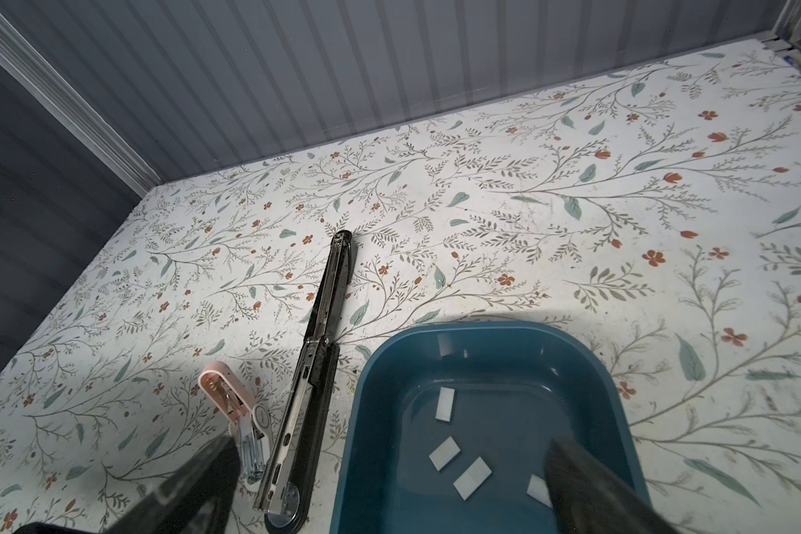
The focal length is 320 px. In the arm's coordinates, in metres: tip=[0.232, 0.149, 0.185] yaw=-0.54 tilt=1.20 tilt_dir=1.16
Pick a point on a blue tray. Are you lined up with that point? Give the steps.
Blue tray: pixel (363, 390)
Where the gripper would land, going straight down: (466, 517)
Offset right in the picture ~ -0.056 m
Offset up in the picture ~ 0.068 m
Picture right, in the arm's axes = (cos(yaw), sin(yaw)) = (cos(-0.54), sin(-0.54)) = (0.858, -0.514)
Picture up, in the arm's axes = (-sin(yaw), cos(yaw)) = (0.514, 0.858)
Move = offset right * picture right + offset up * picture up = -0.056 * (0.858, -0.514) + 0.068 * (0.514, 0.858) = (-0.013, 0.087) m
Goal = tip + move = (0.232, 0.149) + (-0.013, 0.087) = (0.219, 0.236) m
Length of the move = sqrt((-0.013)**2 + 0.087**2) = 0.088 m
Lined up (within 0.02 m)? 0.088 >= 0.02, so no
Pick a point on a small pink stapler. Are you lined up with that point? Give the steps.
Small pink stapler: pixel (231, 397)
Where the gripper would land, going straight down: (466, 517)
Offset right in the picture ~ -0.199 m
Offset up in the picture ~ 0.089 m
Picture right, in the arm's axes = (cos(yaw), sin(yaw)) = (cos(-0.54), sin(-0.54)) = (0.858, -0.514)
Picture up, in the arm's axes = (-sin(yaw), cos(yaw)) = (0.514, 0.858)
Move = offset right * picture right + offset up * picture up = -0.199 * (0.858, -0.514) + 0.089 * (0.514, 0.858) = (-0.125, 0.179) m
Goal = tip + move = (0.232, 0.149) + (-0.125, 0.179) = (0.107, 0.328) m
Length of the move = sqrt((-0.125)**2 + 0.179**2) = 0.218 m
Lined up (within 0.02 m)? 0.218 >= 0.02, so no
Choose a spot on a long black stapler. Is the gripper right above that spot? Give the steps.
Long black stapler: pixel (321, 336)
Where the gripper would land, going straight down: (466, 517)
Offset right in the picture ~ -0.120 m
Offset up in the picture ~ 0.142 m
Picture right, in the arm's axes = (cos(yaw), sin(yaw)) = (cos(-0.54), sin(-0.54)) = (0.858, -0.514)
Picture up, in the arm's axes = (-sin(yaw), cos(yaw)) = (0.514, 0.858)
Move = offset right * picture right + offset up * picture up = -0.120 * (0.858, -0.514) + 0.142 * (0.514, 0.858) = (-0.030, 0.184) m
Goal = tip + move = (0.232, 0.149) + (-0.030, 0.184) = (0.202, 0.333) m
Length of the move = sqrt((-0.030)**2 + 0.184**2) = 0.186 m
Lined up (within 0.02 m)? 0.186 >= 0.02, so no
